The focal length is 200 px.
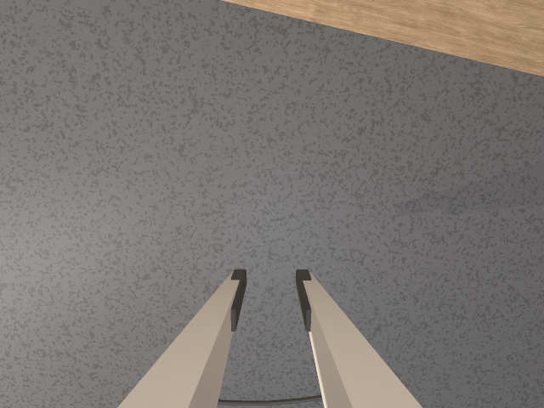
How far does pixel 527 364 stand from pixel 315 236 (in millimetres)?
280

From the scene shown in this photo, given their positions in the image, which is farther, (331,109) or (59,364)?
(59,364)

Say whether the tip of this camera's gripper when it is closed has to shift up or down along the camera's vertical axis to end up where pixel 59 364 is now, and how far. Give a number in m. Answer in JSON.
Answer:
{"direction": "down", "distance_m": 0.124}

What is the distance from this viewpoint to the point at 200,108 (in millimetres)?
180

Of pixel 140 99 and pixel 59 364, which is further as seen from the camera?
pixel 59 364

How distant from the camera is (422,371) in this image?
21.5 cm

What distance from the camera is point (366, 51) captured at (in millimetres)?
177

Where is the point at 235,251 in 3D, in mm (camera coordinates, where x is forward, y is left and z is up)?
(196, 36, -47)

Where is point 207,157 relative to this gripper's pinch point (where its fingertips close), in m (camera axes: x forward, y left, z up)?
(0.065, 0.060, 0.088)

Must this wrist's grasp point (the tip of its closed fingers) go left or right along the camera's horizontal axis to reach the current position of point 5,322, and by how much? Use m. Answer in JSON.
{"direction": "left", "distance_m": 0.271}

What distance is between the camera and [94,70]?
17.4 centimetres

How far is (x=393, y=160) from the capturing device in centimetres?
18.8

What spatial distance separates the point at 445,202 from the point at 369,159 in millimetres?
89

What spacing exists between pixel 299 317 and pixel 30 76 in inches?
13.28

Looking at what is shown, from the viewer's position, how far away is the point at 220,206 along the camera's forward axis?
0.625 feet

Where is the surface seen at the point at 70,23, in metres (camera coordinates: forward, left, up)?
(0.170, 0.174, 0.156)

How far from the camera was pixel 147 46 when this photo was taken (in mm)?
173

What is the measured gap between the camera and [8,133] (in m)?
0.179

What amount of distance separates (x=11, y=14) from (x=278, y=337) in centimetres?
38.2

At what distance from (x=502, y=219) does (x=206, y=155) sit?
299 millimetres

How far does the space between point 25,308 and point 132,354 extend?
11.6cm

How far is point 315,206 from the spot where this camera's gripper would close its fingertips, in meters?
0.094

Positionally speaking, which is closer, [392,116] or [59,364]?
[392,116]

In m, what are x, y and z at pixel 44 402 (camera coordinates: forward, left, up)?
(0.211, 0.245, -0.214)

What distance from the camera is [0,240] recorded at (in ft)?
0.624
